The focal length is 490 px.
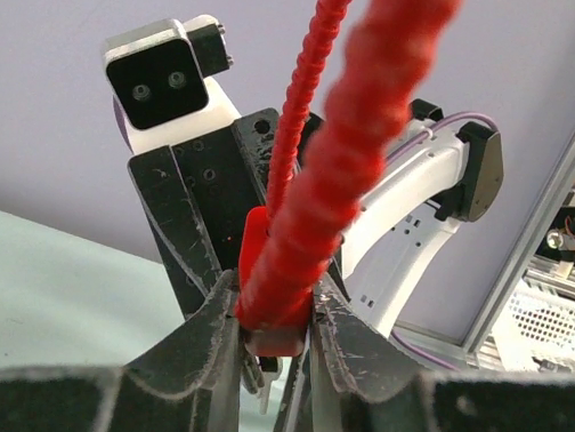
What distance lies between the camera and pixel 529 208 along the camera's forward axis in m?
0.795

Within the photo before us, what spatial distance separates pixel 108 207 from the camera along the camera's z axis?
93.1 cm

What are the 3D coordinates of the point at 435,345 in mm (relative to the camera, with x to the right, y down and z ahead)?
(267, 234, 886)

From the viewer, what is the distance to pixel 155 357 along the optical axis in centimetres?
8.4

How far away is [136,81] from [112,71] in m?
0.012

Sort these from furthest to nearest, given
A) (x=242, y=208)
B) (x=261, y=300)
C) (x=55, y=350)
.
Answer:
(x=55, y=350)
(x=242, y=208)
(x=261, y=300)

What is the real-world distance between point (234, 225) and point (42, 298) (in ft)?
2.022

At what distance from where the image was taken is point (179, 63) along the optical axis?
231mm

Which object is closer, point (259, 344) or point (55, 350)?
point (259, 344)

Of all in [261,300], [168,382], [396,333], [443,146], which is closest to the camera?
[168,382]

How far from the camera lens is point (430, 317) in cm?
90.3

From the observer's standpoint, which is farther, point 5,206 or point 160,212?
point 5,206

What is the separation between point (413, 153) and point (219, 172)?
0.252 m

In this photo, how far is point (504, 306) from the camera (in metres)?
0.856

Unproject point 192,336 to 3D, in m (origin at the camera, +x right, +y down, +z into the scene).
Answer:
(-0.018, 0.023, 0.093)

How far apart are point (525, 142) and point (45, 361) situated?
75.7cm

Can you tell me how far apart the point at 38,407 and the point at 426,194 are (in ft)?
1.443

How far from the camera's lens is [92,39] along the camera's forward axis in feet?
2.680

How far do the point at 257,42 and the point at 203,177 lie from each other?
595 millimetres

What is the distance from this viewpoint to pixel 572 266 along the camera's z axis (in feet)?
4.108

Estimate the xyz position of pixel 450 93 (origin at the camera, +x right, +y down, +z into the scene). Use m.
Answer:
(0.247, -0.187, 0.747)

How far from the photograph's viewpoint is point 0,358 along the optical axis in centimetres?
61.8

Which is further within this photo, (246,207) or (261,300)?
(246,207)
